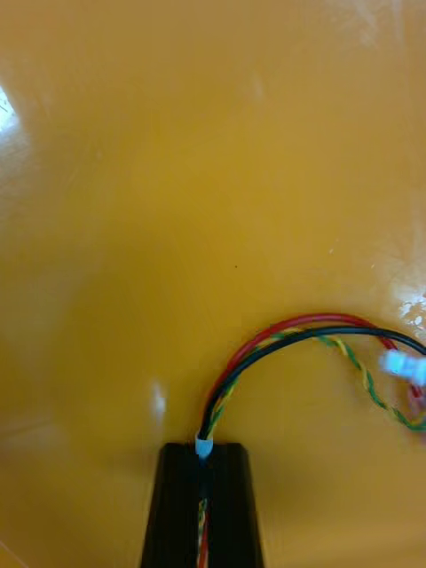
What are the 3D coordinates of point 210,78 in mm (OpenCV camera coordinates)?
(1, -37, 63)

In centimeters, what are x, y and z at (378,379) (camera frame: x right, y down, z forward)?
(4.5, 2.5, 9.1)

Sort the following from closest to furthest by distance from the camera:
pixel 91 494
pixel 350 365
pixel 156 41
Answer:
1. pixel 156 41
2. pixel 350 365
3. pixel 91 494

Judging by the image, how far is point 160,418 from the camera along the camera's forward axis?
97mm

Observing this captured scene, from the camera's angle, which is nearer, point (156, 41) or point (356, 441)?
point (156, 41)

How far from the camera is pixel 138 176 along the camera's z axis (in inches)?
2.76

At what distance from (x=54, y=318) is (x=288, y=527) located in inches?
4.13

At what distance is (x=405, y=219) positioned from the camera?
2.90 inches

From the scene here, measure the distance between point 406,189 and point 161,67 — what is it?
54 mm

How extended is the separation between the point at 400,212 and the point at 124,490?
0.111m

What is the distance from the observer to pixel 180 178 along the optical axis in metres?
0.070

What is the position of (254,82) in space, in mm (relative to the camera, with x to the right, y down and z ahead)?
(9, -37, 63)

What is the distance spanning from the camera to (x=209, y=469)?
0.095 metres

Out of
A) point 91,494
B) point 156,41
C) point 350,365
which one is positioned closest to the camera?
point 156,41

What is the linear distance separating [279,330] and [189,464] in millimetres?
46

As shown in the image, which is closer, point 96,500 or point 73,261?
point 73,261

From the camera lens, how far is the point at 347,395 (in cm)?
9.4

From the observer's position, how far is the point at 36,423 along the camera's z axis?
0.323 feet

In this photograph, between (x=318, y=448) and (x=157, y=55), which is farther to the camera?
(x=318, y=448)

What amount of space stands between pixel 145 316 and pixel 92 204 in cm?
2.8

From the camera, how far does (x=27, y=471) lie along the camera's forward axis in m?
0.107

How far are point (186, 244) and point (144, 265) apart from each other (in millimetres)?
11

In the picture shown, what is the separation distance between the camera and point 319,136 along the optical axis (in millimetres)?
67
